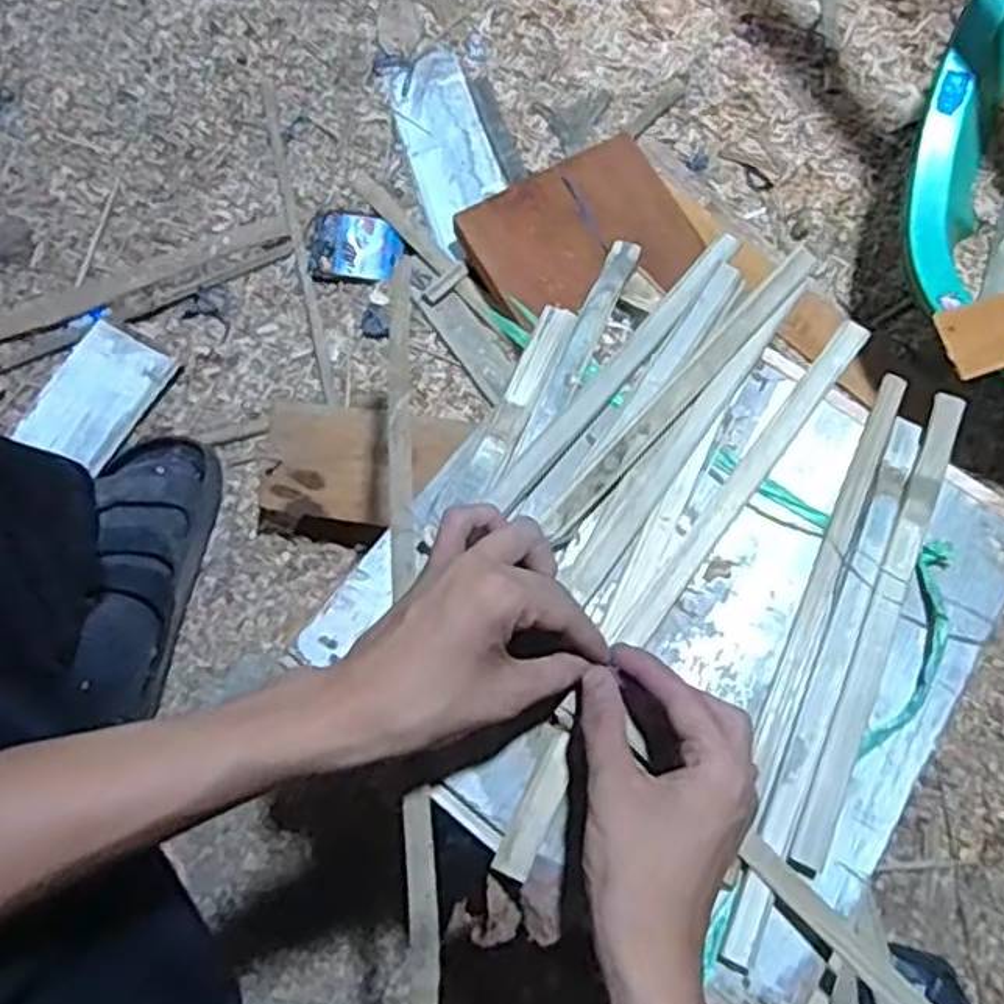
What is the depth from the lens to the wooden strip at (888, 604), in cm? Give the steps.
Opposite edges: (950, 395), (802, 870)
Actual span parallel to the image plane: about 28.2 cm
Span in the image = sqrt((950 - 802)^2 + (870 - 395)^2) = 498 px
Focal length: about 880 px
Distance from the camera = focal length * actual span / span in the image = 880 * 28.2 / 498 = 49.8 cm
